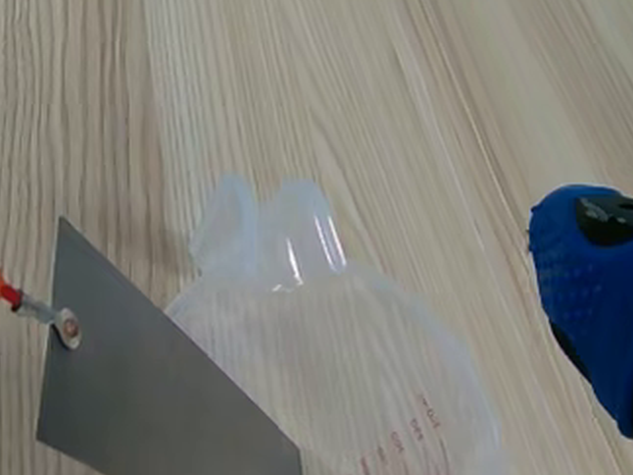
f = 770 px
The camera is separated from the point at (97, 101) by 32 centimetres.
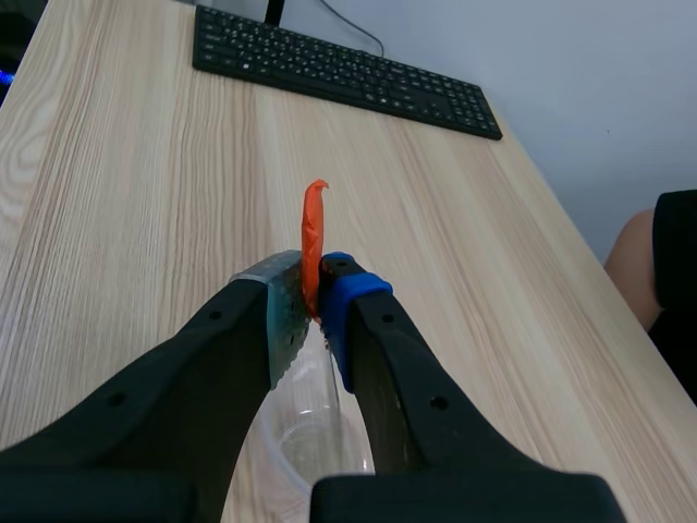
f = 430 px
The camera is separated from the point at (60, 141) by 32 centimetres.
